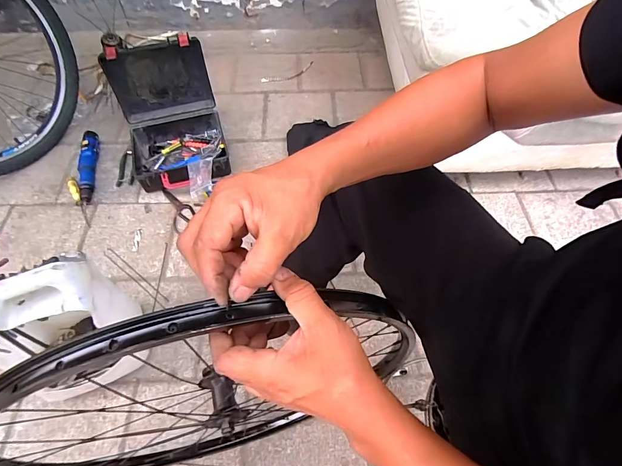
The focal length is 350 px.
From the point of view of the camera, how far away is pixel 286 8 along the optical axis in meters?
1.381

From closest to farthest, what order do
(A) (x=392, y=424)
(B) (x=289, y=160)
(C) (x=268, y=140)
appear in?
(A) (x=392, y=424) → (B) (x=289, y=160) → (C) (x=268, y=140)

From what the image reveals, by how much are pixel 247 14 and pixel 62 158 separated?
885 mm

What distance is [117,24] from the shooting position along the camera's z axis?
136.2 cm

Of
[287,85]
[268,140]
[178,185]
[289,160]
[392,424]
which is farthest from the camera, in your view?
[287,85]

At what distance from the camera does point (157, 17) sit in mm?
1371

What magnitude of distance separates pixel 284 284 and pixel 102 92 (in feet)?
4.303

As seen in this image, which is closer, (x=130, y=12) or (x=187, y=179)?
(x=187, y=179)

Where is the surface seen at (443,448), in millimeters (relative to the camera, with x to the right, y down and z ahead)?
(102, 166, 279)

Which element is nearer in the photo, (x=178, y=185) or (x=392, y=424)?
(x=392, y=424)

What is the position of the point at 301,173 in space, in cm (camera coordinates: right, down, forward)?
(-0.9, -5.1, 30.2)

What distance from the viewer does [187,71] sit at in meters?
1.020

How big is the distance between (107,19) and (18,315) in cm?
130.1

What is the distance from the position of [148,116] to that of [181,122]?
96 millimetres

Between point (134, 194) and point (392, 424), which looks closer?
point (392, 424)

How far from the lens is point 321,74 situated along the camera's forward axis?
4.410 ft

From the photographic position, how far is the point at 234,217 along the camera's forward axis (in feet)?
0.911

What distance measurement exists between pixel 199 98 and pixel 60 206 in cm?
52.5

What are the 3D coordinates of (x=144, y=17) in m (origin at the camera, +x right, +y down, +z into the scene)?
(-0.662, -0.855, 1.362)

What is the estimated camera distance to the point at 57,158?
1.095m

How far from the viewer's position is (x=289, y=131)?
1.173m

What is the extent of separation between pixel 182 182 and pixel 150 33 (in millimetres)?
822

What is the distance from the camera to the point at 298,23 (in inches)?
56.11
